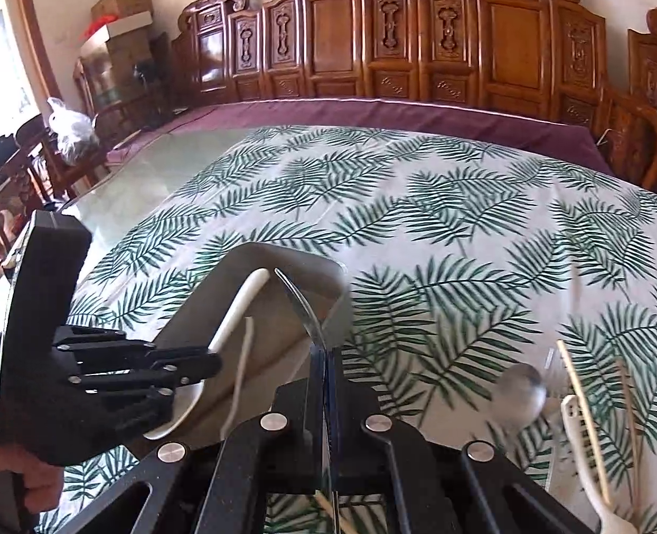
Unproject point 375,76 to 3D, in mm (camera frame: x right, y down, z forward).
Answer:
(182, -732, 1087)

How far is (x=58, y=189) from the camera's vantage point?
1.068 meters

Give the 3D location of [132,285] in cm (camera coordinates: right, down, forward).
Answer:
(-25.0, 2.2, 36.2)

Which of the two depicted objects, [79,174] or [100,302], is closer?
[100,302]

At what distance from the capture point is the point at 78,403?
10.4 cm

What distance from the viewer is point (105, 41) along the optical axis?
112.9 centimetres

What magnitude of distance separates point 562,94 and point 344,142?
0.878 meters

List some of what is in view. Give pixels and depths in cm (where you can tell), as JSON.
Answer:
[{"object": "white spoon", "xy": [242, 307]}, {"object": "tray", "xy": [321, 268], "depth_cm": 27.0}, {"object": "metal spoon", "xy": [302, 305]}]

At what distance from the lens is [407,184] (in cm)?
42.8

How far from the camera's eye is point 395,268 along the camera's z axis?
320mm

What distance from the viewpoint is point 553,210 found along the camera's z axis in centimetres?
35.2

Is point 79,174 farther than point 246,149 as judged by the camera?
Yes

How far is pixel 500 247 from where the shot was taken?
319 millimetres

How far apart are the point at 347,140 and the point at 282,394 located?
0.546 metres

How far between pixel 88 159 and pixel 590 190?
6.587 ft

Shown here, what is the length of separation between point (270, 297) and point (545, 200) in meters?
0.379

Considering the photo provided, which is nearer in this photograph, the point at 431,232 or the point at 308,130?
the point at 431,232

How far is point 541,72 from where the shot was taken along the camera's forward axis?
77.7 cm
